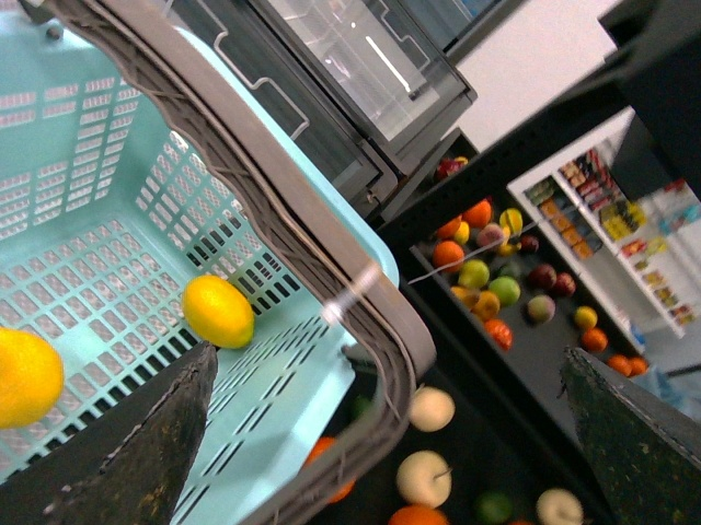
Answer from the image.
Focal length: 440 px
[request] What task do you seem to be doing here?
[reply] Moving fruit to or from a basket
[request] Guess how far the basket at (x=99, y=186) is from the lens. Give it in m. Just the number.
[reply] 0.409
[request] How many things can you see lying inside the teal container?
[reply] Two
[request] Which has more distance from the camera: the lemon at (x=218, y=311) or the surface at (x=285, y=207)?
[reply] lemon at (x=218, y=311)
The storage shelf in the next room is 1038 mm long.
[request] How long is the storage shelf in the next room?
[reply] 1038 mm
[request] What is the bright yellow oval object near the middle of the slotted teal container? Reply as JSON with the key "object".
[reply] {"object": "lemon"}
